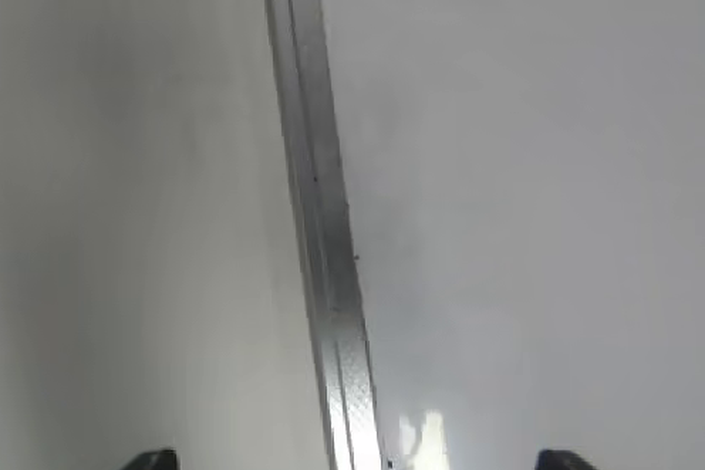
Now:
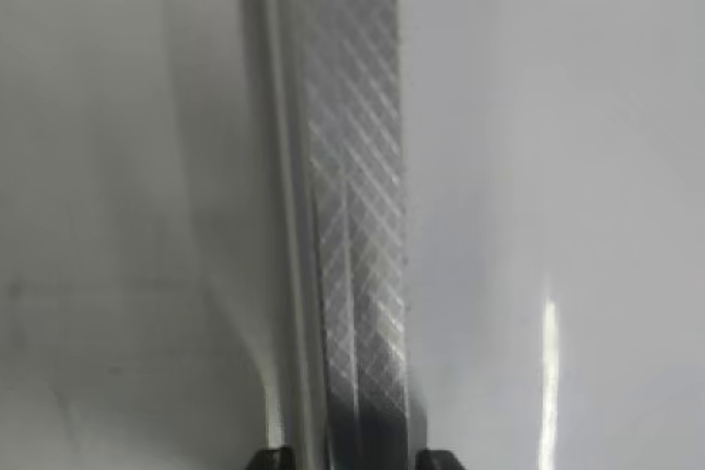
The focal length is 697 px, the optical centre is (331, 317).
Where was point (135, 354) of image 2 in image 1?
[215, 115]
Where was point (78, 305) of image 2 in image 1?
[190, 89]
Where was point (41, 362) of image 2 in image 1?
[174, 116]
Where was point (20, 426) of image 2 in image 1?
[164, 147]
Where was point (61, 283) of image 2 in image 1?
[184, 78]
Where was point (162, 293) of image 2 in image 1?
[226, 82]
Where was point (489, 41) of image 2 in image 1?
out of view
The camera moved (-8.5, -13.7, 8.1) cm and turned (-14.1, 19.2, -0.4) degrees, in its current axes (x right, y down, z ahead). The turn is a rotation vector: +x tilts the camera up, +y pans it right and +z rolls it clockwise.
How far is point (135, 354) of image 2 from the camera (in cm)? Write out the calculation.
In image 1: (215, 115)
Lens distortion: small
With the camera's turn undone = (215, 115) rotated by (14.1, -19.2, 0.4) degrees = (-81, -137)
Parallax in y = -137 - 354 = -491 px
Pixels from centre = -137 - 317 = -454 px
Depth = (focal length * move down - pixels from centre * move ahead) / parallax = (697 * (-13.7) - (-454) * 8.1) / (-491) = (-9548.9 - (-3677.4)) / (-491) = -5871.5 / (-491) = 12.0 cm
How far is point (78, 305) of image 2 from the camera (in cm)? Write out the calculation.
In image 1: (190, 89)
Lens distortion: small
With the camera's turn undone = (190, 89) rotated by (14.1, -19.2, 0.4) degrees = (-121, -181)
Parallax in y = -181 - 305 = -486 px
Pixels from centre = -181 - 317 = -498 px
Depth = (focal length * move down - pixels from centre * move ahead) / parallax = (697 * (-13.7) - (-498) * 8.1) / (-486) = (-9548.9 - (-4033.8)) / (-486) = -5515.1 / (-486) = 11.3 cm
